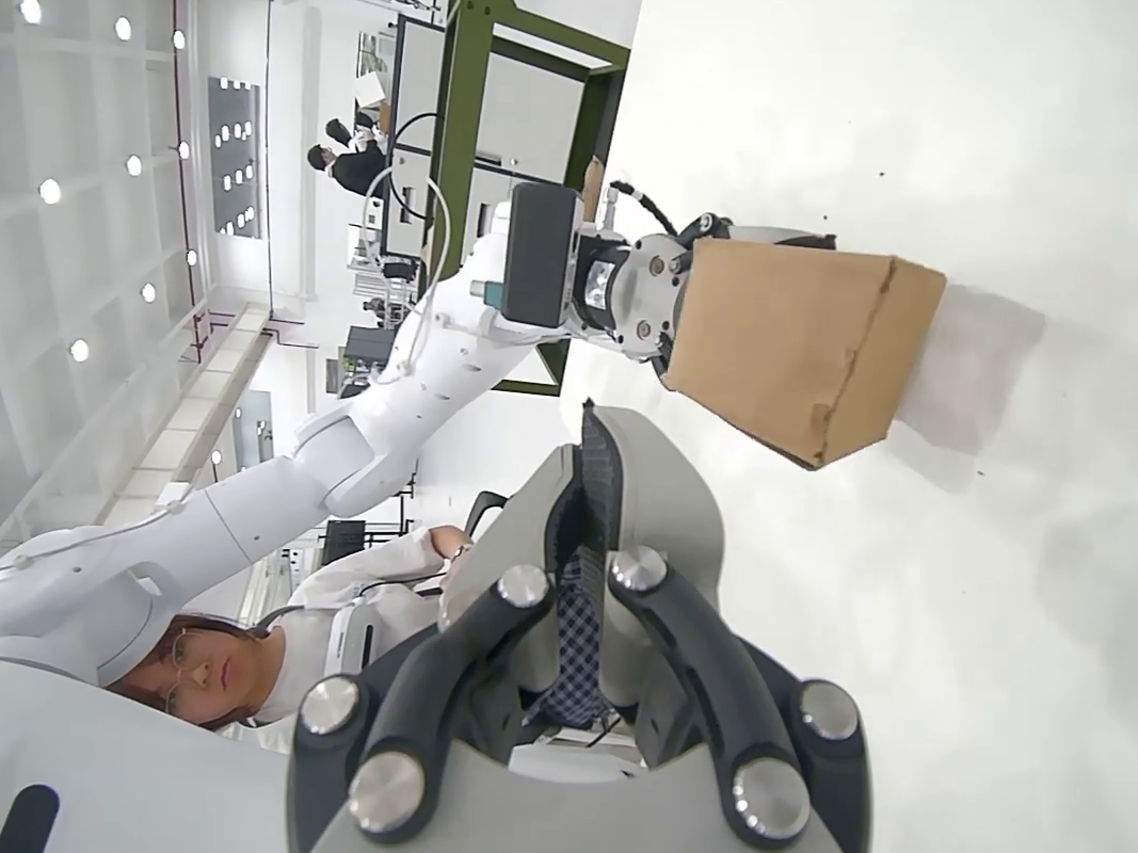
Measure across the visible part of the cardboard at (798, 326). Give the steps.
True size: about 7.8 cm
Edge pixels: (758, 440), (825, 251)
Size in pixels = sqrt((825 - 758)^2 + (440 - 251)^2) = 201 px
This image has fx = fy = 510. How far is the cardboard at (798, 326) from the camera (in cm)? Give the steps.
Depth = focal length * true size / size in pixels = 510 * 7.8 / 201 = 19.8 cm
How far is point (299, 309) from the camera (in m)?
6.020
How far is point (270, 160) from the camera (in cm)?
547.7
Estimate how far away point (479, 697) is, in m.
0.075
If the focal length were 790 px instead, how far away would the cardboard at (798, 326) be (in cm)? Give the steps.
Depth = focal length * true size / size in pixels = 790 * 7.8 / 201 = 30.7 cm
